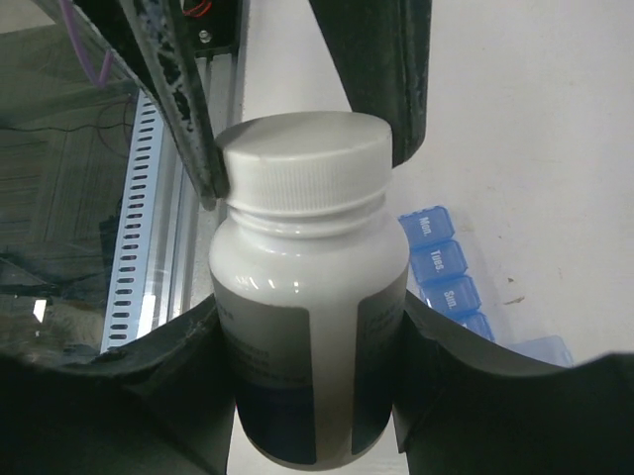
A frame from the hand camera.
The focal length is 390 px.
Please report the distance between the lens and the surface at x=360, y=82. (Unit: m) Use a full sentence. The surface at x=360, y=82 has a depth from the camera of 0.093 m.
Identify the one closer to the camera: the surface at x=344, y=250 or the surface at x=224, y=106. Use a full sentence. Between the surface at x=224, y=106 and the surface at x=344, y=250, the nearer to the camera turns out to be the surface at x=344, y=250.
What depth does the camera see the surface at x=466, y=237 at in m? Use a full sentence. The distance between the lens and the surface at x=466, y=237 is 0.314 m.
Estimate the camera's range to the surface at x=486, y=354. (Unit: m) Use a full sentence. Looking through the camera, the surface at x=486, y=354 is about 0.075 m away.
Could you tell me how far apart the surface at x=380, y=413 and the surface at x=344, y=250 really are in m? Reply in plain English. Straight-line distance, the surface at x=380, y=413 to the surface at x=344, y=250: 0.055 m.
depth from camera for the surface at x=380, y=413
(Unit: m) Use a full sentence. As far as I can tell, the surface at x=380, y=413 is 0.109 m from the camera.
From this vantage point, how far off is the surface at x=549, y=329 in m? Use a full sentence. Along the camera's viewing axis, the surface at x=549, y=329 is 0.284 m out.
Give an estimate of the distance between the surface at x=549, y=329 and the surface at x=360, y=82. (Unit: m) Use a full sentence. The surface at x=549, y=329 and the surface at x=360, y=82 sit about 0.271 m from each other.
